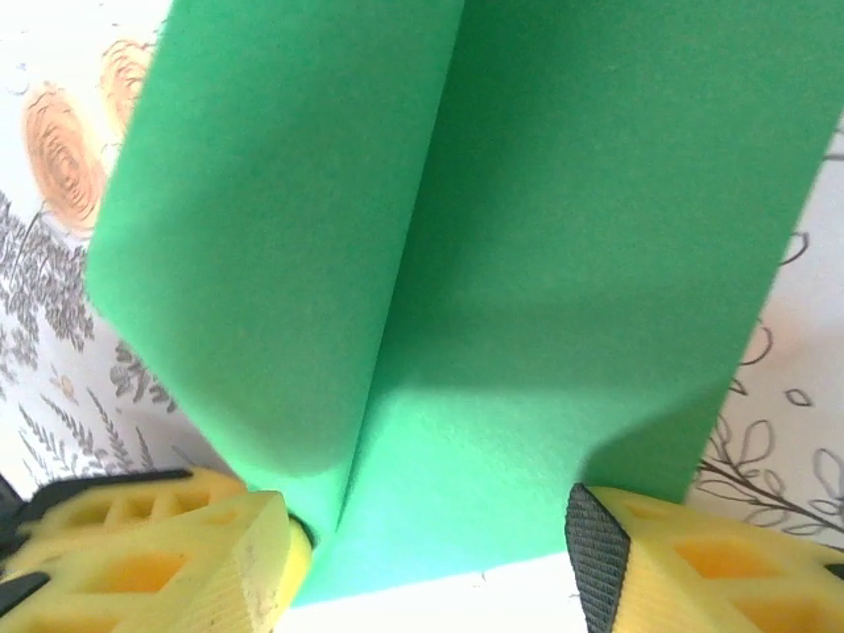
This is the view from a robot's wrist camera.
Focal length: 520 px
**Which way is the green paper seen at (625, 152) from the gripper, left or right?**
The lateral correction needed for the green paper seen at (625, 152) is to the right.

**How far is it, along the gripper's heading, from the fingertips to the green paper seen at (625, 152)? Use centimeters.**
In the pointing direction, the distance still to close between the jaws and the green paper seen at (625, 152) is 0.7 cm.

